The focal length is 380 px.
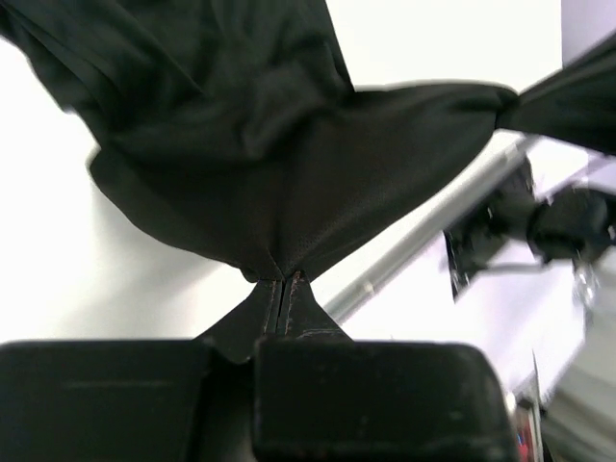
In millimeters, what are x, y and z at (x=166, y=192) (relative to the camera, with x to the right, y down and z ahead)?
(-88, -28, 249)

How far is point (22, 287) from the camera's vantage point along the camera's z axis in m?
0.24

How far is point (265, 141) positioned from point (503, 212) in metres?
0.36

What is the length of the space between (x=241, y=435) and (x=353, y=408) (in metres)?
0.03

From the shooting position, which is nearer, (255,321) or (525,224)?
(255,321)

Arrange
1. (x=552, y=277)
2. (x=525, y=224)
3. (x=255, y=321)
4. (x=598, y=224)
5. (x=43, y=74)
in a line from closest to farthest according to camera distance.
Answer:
(x=255, y=321), (x=43, y=74), (x=598, y=224), (x=525, y=224), (x=552, y=277)

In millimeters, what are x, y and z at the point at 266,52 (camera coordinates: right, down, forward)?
(-27, -141, 291)

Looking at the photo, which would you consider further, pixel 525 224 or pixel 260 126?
pixel 525 224

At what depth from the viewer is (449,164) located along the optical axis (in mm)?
230

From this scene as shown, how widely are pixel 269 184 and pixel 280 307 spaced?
0.16 metres

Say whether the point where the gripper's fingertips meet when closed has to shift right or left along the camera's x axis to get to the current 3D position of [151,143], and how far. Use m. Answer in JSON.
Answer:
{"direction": "left", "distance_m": 0.094}

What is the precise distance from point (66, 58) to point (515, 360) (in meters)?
0.80

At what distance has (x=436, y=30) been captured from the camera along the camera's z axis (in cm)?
39.3

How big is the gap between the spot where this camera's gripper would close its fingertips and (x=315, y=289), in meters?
0.23

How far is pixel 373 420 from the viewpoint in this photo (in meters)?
0.03

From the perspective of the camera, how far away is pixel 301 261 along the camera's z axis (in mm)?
148

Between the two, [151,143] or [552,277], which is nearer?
[151,143]

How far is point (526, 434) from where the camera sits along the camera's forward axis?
0.73m

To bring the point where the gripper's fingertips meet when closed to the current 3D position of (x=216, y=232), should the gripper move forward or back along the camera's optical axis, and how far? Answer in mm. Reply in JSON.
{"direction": "forward", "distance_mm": 68}

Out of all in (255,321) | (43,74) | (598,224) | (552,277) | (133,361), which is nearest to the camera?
(133,361)

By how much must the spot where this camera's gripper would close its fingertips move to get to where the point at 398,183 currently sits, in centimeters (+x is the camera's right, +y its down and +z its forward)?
(6.1, -4.6, 6.5)

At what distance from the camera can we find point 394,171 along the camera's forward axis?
22.0 centimetres

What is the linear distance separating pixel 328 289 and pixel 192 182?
18.7 cm

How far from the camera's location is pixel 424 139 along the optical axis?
0.757ft

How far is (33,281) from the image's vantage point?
0.784ft

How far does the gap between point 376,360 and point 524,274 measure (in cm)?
71.7

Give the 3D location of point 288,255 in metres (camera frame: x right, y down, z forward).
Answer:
(-0.005, 0.008, 0.147)
